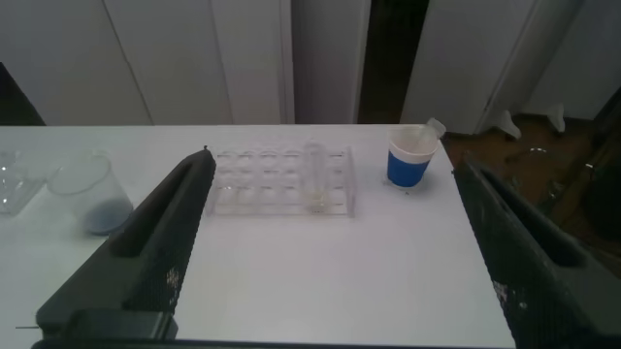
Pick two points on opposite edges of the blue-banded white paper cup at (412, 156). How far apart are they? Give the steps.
Real size ~ 10.2 cm
Endpoints: (411, 186), (415, 125)
Size in the image = sqrt((415 - 411)**2 + (186 - 125)**2) = 61 px
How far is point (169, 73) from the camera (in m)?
1.35
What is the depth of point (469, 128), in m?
1.66
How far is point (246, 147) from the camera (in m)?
0.62
